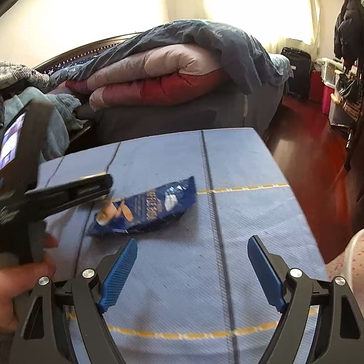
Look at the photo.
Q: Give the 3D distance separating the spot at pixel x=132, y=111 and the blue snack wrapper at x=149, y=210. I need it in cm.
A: 42.4 centimeters
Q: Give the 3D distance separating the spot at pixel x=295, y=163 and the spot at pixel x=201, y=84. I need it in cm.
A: 92.7 centimeters
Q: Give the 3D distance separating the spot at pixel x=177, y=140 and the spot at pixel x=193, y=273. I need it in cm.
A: 22.7 centimeters
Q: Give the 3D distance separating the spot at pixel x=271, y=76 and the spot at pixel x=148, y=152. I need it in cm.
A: 66.3 centimeters
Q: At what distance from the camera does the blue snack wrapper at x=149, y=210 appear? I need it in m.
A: 0.186 meters
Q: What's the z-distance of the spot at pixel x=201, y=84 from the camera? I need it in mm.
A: 335 millimeters
